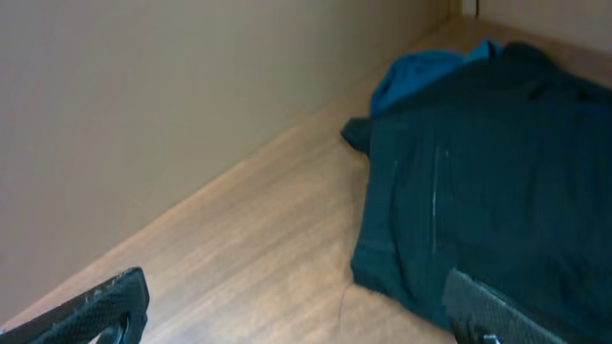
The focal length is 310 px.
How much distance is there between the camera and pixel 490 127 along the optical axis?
33.3cm

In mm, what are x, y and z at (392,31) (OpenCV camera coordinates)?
(178, -278, 612)

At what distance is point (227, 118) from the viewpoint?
0.570 m

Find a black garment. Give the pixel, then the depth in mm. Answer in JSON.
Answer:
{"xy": [488, 182], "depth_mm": 316}

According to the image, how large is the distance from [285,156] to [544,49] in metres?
0.479

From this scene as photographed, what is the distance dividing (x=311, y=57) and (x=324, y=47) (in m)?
0.031

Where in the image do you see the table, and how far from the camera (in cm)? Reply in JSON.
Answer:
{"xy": [239, 239], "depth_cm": 52.1}

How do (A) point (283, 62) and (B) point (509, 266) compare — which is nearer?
(B) point (509, 266)

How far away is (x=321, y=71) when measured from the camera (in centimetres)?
59.9

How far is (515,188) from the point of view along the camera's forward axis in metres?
0.302

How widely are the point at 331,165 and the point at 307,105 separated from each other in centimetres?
16.2

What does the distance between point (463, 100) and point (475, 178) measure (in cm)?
10.3

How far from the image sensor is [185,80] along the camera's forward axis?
19.52 inches

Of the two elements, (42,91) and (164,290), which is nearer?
(42,91)

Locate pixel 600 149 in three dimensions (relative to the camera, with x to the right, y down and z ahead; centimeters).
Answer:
(27.7, -2.0, 28.6)

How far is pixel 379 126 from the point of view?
41.3cm

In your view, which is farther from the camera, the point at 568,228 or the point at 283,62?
the point at 283,62

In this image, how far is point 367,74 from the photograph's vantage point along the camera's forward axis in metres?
0.650

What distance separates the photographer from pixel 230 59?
1.661ft
